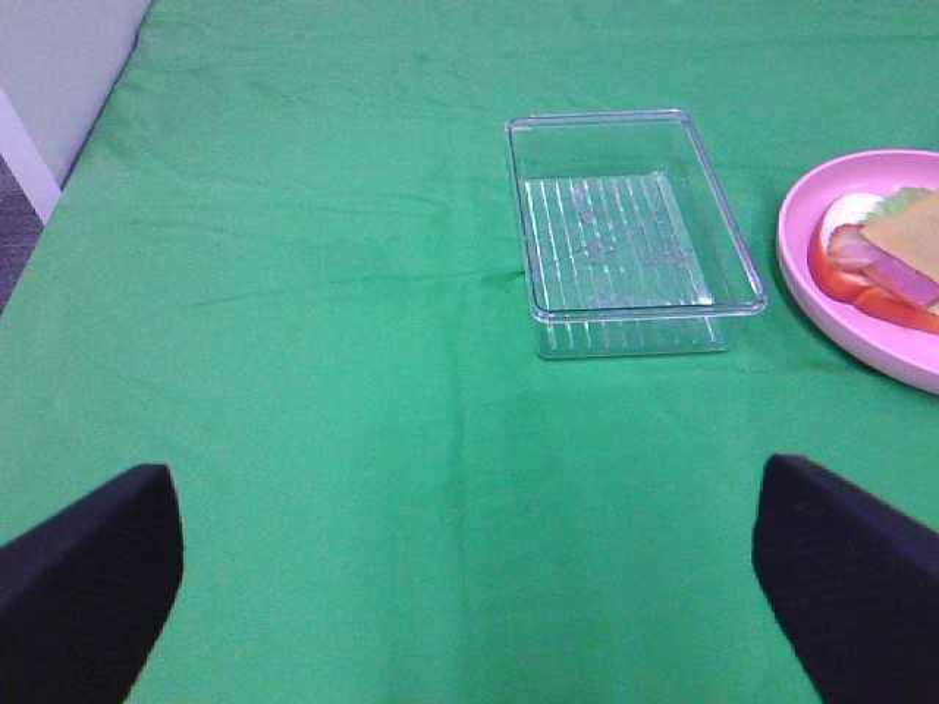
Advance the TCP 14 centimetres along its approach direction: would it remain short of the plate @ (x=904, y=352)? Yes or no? Yes
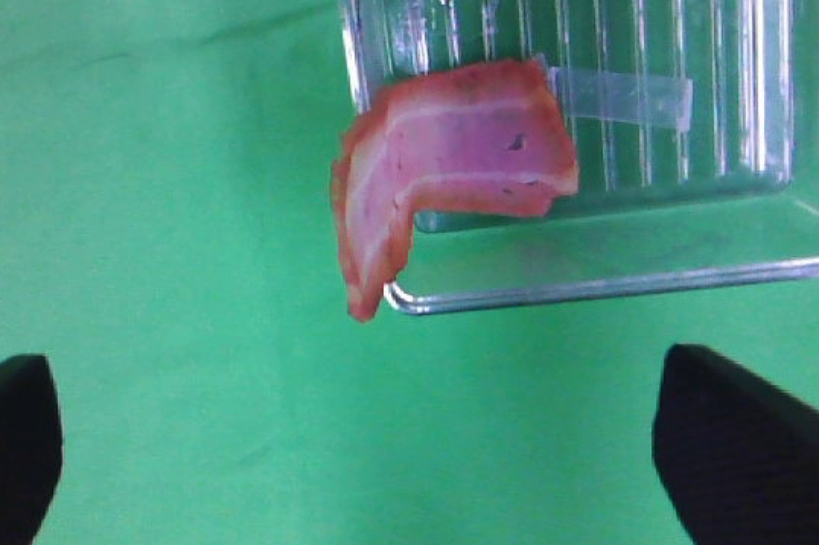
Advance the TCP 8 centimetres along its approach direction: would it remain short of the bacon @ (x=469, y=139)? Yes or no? Yes
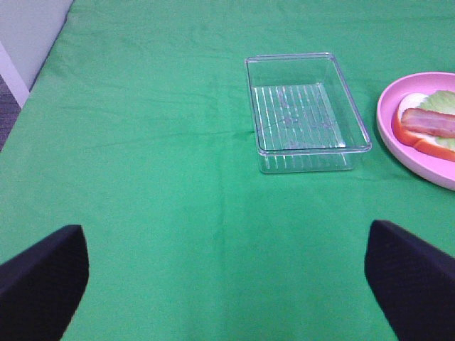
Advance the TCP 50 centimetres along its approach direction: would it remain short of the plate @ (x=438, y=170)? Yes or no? No
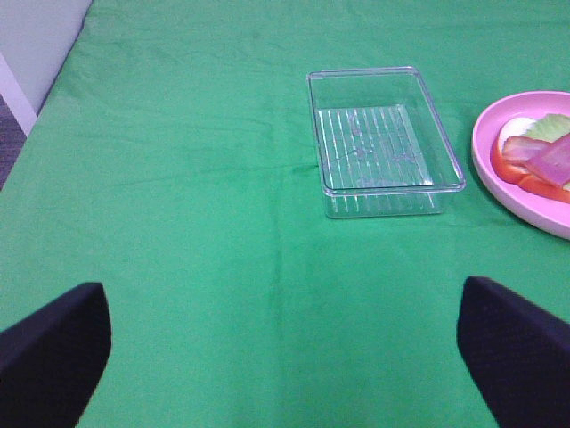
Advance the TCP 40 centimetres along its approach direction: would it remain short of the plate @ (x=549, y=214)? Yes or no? No
